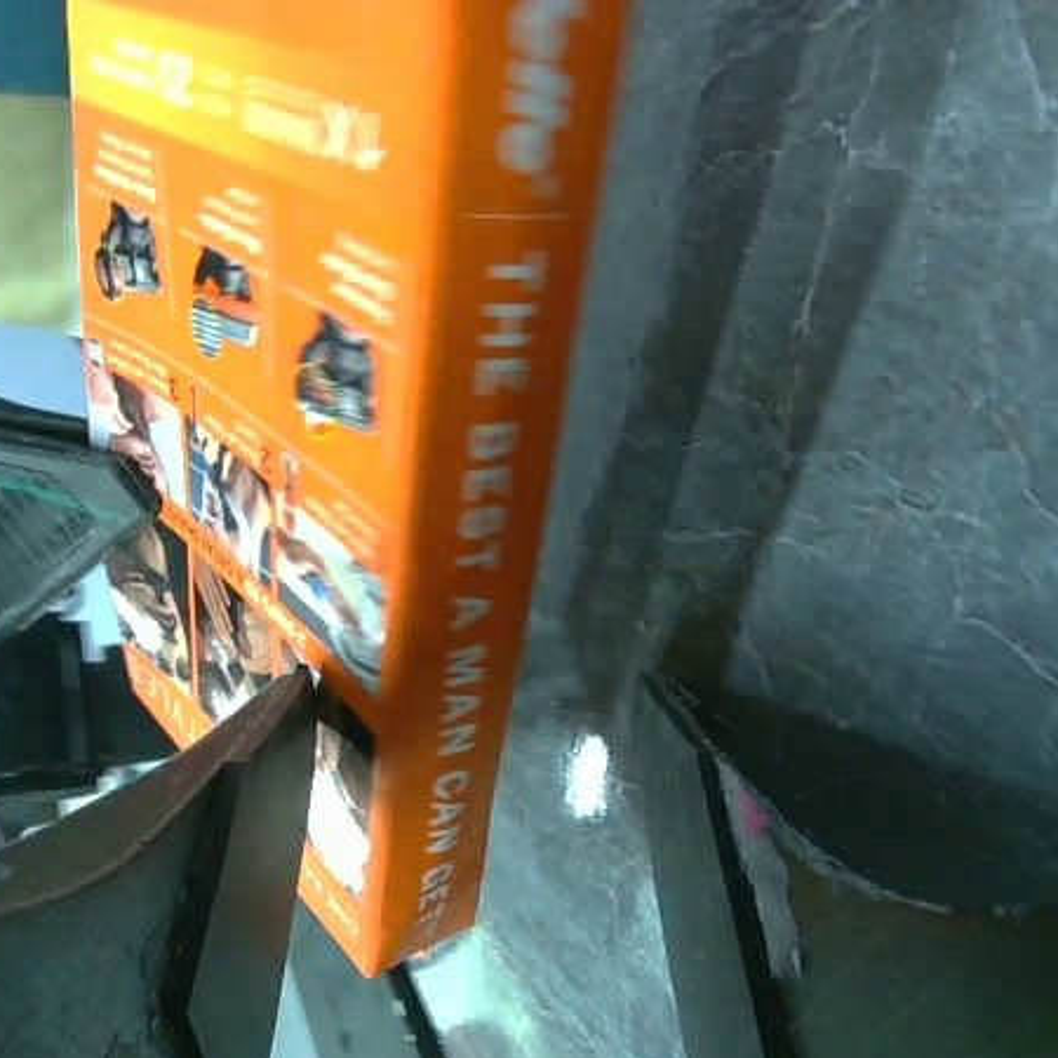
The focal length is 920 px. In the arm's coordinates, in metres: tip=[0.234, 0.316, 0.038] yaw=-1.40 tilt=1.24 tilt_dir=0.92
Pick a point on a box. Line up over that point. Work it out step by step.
Box: at (339, 193)
Where the gripper would land: (477, 695)
Error right in the image ≈ 0.024 m, after correcting for the viewing angle (in raw pixels, the point is left of the landing spot)
Error up in the image ≈ 0.069 m
Image right, in the arm's axes = (cos(yaw), sin(yaw)) = (cos(-1.40), sin(-1.40)) = (0.170, -0.985)
Image up, in the arm's axes = (-sin(yaw), cos(yaw)) = (0.985, 0.170)
Move = error right × image right + error up × image up = 0.024 × (0.170, -0.985) + 0.069 × (0.985, 0.170) = (0.072, -0.012) m
New position = tip + move = (0.234, 0.316) + (0.072, -0.012) = (0.306, 0.304) m
Length of the move = √(0.072² + (-0.012)²) = 0.073 m
Lined up before moving (within 0.02 m)? 0.073 ≥ 0.02, so no
